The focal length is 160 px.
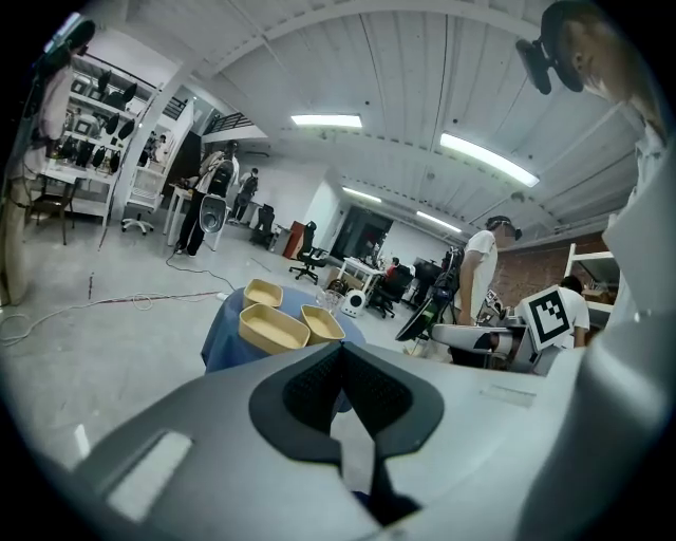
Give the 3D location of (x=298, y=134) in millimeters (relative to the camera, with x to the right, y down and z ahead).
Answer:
(-929, -2892, 2789)

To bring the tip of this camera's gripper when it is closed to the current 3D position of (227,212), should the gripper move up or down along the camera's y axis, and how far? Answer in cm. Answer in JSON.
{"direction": "up", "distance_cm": 92.8}

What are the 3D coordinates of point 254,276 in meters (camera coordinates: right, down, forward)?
(-1.273, 0.115, 2.154)

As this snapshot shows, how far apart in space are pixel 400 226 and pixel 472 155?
382.6 cm

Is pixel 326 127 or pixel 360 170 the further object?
pixel 360 170

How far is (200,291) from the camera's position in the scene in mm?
1229

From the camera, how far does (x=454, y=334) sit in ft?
0.556

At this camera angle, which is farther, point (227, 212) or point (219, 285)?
point (227, 212)

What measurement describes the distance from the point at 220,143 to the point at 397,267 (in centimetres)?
735.4

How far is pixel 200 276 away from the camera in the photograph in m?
1.422

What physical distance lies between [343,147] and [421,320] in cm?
348.2

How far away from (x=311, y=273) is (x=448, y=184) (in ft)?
10.637

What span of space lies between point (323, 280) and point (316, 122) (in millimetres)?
2972

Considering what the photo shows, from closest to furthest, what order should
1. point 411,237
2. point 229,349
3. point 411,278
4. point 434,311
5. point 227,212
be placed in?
point 229,349, point 434,311, point 227,212, point 411,278, point 411,237

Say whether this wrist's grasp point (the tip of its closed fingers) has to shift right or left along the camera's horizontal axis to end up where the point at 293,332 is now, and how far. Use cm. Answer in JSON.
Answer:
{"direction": "left", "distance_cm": 13.8}

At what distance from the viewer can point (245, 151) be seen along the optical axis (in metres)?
4.418

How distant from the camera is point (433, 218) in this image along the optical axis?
3595 mm

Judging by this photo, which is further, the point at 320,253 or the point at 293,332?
the point at 320,253

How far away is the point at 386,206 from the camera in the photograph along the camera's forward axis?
4638 mm

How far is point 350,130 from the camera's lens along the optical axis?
2.277 m

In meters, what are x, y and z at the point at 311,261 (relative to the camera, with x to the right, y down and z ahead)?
(-0.576, -0.132, 2.989)

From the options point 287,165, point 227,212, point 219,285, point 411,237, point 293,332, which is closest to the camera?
point 293,332

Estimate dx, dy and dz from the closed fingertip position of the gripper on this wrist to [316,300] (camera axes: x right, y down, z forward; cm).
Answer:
(-11.9, 8.9, 58.0)

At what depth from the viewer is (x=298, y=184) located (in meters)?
4.083

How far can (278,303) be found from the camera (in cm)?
50.0

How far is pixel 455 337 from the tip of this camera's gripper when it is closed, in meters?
0.151

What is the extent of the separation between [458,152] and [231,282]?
348.7cm
